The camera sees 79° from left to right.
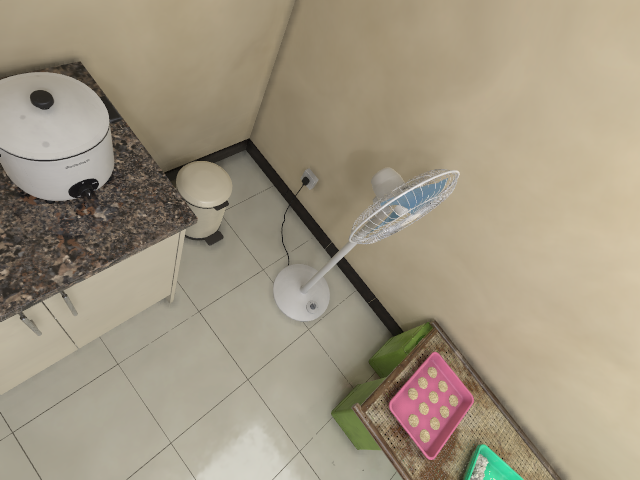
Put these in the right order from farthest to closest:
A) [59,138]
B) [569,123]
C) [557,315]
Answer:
[557,315] → [569,123] → [59,138]

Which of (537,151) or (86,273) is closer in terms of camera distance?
(86,273)

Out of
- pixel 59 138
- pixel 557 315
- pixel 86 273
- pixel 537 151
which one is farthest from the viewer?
pixel 557 315

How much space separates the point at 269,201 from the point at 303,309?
26.70 inches

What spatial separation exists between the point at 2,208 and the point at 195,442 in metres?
1.200

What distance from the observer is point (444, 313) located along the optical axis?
184.7cm

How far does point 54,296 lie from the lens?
3.323 ft

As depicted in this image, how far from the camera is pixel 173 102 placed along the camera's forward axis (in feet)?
5.340

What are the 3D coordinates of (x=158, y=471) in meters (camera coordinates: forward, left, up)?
(1.559, 0.647, -0.928)

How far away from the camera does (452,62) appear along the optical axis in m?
1.264

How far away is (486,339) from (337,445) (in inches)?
33.75

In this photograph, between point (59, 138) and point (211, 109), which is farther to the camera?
point (211, 109)

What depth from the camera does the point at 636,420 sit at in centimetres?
140.0

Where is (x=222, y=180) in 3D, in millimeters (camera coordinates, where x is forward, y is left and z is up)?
(1803, 452, 276)

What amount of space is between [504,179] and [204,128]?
1393 mm

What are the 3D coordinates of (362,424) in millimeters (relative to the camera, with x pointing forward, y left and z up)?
(1696, -185, -804)

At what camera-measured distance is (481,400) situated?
5.935 feet

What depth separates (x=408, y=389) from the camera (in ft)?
5.557

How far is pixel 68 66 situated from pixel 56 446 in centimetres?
136.3

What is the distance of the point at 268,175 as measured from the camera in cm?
235.6

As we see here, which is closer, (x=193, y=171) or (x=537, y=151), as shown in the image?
(x=537, y=151)

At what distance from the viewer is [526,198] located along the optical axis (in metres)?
1.303

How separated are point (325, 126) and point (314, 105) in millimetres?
108
